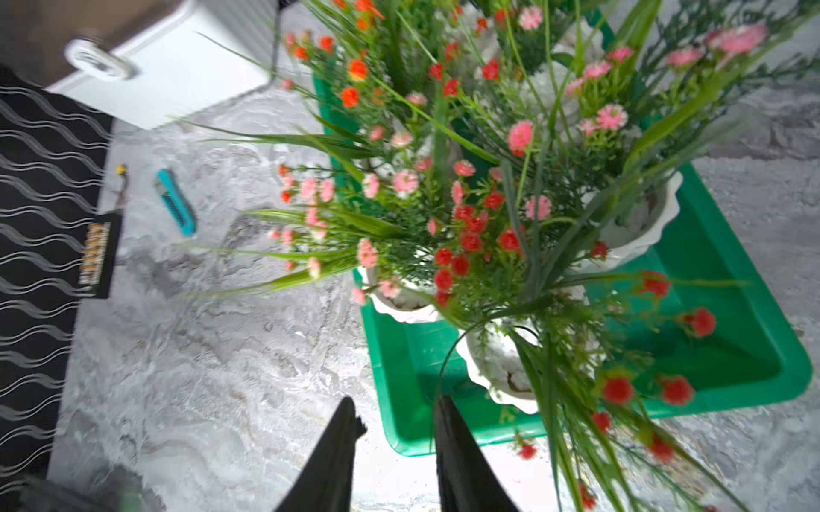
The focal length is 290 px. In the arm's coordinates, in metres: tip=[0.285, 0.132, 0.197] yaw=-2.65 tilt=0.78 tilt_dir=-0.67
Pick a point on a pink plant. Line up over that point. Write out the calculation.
Pink plant: at (613, 118)
Spot straight below the gripper: (474, 359)
Gap right in the image ≈ 0.080 m
Gap up in the image ≈ 0.103 m
Image right, in the arm's axes = (cos(yaw), sin(yaw)) = (cos(-2.65), sin(-2.65)) = (-0.882, -0.472)
Image up, in the arm's axes = (-sin(yaw), cos(yaw)) = (0.472, -0.882)
Move = gap right × image right + gap up × image up = 0.080 × (-0.882, -0.472) + 0.103 × (0.472, -0.882) = (-0.022, -0.129) m
New position = tip + move = (0.285, 0.132) + (-0.022, -0.129) = (0.263, 0.003) m
Length of the move = √((-0.022)² + (-0.129)²) = 0.131 m
Already lined up (within 0.02 m)? 0.131 ≥ 0.02, so no
